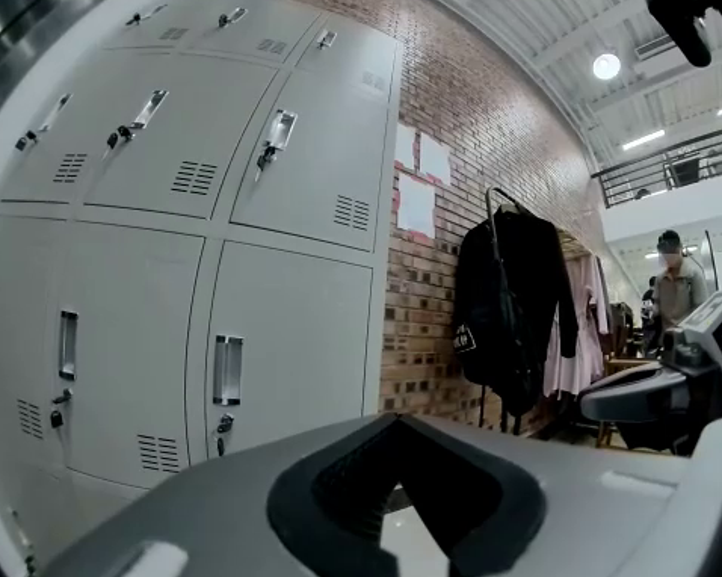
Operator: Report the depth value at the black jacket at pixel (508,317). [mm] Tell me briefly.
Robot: Estimated at 666 millimeters.
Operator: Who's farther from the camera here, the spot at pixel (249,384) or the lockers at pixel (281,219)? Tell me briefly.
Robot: The lockers at pixel (281,219) is more distant.
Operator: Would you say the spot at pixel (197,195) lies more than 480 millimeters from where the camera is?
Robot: No.
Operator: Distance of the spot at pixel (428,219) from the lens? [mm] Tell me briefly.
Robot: Roughly 1036 millimeters.
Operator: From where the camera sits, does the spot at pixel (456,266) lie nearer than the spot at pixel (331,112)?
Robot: No.
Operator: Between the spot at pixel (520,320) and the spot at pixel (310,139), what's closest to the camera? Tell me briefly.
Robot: The spot at pixel (310,139) is nearer the lens.
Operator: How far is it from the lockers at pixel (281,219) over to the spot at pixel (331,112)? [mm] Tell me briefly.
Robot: ~295 millimeters
